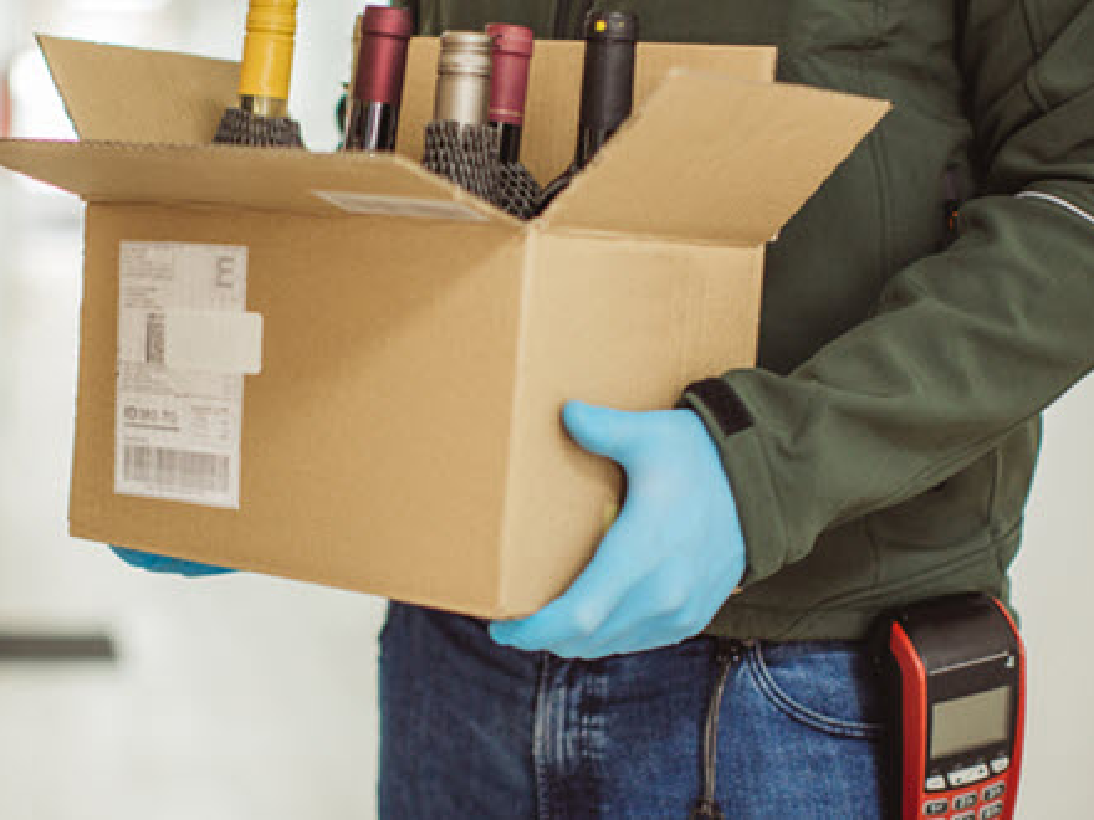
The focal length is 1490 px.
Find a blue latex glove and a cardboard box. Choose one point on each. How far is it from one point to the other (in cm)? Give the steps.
Blue latex glove: at (645, 542), depth ~ 80.6 cm
Cardboard box: at (404, 314), depth ~ 81.0 cm
Gap across the image ~ 18.0 cm
Depth gap = 81.0 - 80.6 = 0.4 cm
Distance = sqrt(gap across the image**2 + depth gap**2) = sqrt(18.0**2 + 0.4**2) = 18.0 cm
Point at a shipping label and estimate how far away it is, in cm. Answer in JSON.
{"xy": [172, 398], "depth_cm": 89.3}
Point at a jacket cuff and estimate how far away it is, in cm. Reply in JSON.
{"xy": [744, 473], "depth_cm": 81.6}
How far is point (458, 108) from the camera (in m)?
0.828
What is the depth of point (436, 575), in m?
0.803
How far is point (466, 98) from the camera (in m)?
0.828
